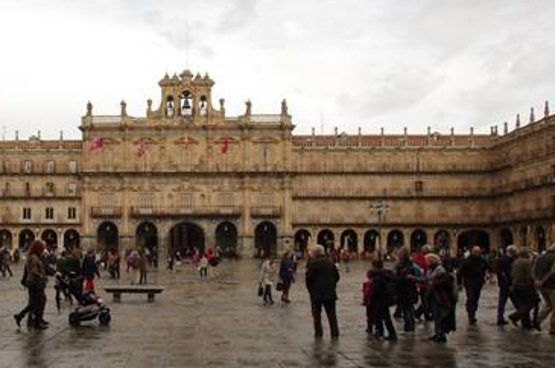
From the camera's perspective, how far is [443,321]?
9466 millimetres

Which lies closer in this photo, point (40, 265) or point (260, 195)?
point (40, 265)

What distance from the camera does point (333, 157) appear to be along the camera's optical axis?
57.6 meters

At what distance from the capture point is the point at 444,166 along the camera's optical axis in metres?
58.2

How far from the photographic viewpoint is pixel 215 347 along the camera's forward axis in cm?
833

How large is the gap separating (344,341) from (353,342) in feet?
0.52

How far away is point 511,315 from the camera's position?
37.3 ft

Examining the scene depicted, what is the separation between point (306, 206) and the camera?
56.3 meters

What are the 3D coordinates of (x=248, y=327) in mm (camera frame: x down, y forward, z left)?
(2312, 10489, 485)

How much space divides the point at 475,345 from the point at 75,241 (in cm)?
5171

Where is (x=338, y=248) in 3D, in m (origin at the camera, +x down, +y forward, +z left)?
(5.41, 55.23, -4.79)

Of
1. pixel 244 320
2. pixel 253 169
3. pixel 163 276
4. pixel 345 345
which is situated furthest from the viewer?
pixel 253 169

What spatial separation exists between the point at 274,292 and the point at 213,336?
10026mm

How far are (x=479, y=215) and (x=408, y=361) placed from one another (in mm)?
51786

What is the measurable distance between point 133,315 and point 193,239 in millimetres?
44373

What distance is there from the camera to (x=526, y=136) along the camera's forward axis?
52.5 metres

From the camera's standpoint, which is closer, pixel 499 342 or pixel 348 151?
pixel 499 342

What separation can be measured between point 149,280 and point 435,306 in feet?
55.8

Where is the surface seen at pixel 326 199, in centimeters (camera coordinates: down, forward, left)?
(144, 5656, -387)

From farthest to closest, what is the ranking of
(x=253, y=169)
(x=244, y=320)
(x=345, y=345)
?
(x=253, y=169) > (x=244, y=320) > (x=345, y=345)

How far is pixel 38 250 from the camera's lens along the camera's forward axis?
31.7ft

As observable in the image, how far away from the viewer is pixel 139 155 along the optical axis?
51485mm
